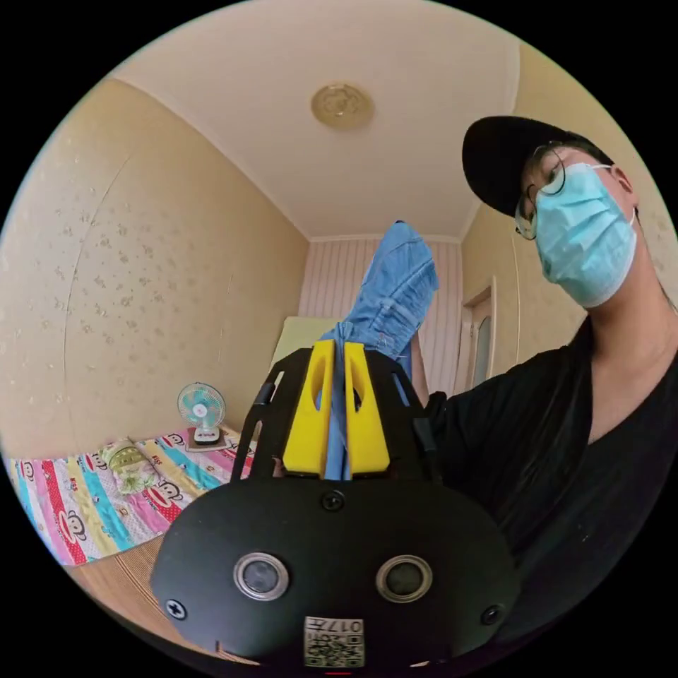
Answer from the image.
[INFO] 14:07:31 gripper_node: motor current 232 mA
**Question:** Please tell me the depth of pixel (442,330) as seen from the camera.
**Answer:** Approx. 2.18 metres

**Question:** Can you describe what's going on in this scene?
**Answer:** A black gripper with yellow jaws is holding a piece of blue denim-like fabric in a room with patterned wallpaper. A person in a black cap, glasses, a face mask and a dark top is beside it. On the left, a small fan stands by a colourful cloth with cartoon monkey faces.

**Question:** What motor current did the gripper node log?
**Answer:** 232 mA

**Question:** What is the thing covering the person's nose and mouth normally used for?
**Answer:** It is a face mask, normally worn to limit the spread of germs or to keep out dust.

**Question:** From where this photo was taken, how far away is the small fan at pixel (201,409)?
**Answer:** Approx. 1.05 metres

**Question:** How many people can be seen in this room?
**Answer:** Just one.

